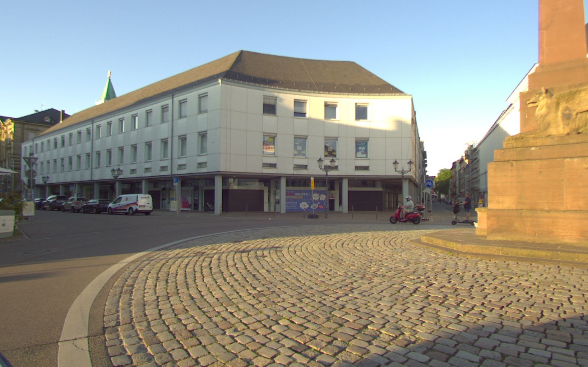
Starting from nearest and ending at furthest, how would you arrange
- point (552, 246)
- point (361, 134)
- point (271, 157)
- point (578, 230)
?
point (552, 246), point (578, 230), point (271, 157), point (361, 134)

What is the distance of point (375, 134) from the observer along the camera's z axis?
36.1 m

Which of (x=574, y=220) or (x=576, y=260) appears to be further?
(x=574, y=220)

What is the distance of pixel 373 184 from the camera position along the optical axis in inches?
1798

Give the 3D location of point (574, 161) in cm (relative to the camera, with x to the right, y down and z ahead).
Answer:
(592, -45, 780)

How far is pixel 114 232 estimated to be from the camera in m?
14.9

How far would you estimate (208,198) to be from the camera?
36466 millimetres

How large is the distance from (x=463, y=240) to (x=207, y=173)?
87.1 feet

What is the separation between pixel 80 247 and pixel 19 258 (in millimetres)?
1990

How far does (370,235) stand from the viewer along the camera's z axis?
1192cm

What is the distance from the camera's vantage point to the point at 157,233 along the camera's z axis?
45.3 ft

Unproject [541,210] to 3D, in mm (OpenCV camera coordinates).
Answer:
(5461, 583, 8129)

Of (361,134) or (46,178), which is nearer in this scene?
(361,134)

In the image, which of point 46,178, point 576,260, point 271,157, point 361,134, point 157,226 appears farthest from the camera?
point 46,178

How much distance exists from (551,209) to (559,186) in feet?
1.64

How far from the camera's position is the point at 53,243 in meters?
11.2

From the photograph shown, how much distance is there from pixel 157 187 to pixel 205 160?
1872 cm

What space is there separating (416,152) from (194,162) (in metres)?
25.7

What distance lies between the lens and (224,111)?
3123 cm

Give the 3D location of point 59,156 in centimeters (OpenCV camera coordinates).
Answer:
(-3715, -413, 5524)

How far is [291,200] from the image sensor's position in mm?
37438

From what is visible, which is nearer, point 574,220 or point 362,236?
point 574,220

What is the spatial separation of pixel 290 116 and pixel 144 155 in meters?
17.0
